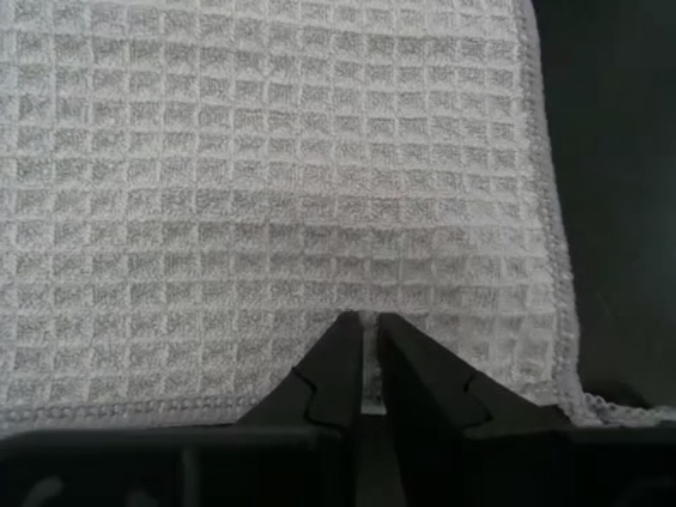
Input: Depth reading at the waffle-weave cloth at column 214, row 197, in centimeters? Return JSON.
Output: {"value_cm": 10.8}
Input: What's the distance to the spot at column 626, row 141 from the camera position, in centimeters? Return JSON.
Output: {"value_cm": 13.1}
Input: What is the Euclidean distance between the spot at column 552, row 223 and the waffle-weave cloth at column 214, row 197, in centimeters? Return JSON.
Output: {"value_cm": 8.9}
Input: Estimate how far from the lens the spot at column 618, row 318 is. Use centimeters. Return JSON.
Output: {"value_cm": 12.8}
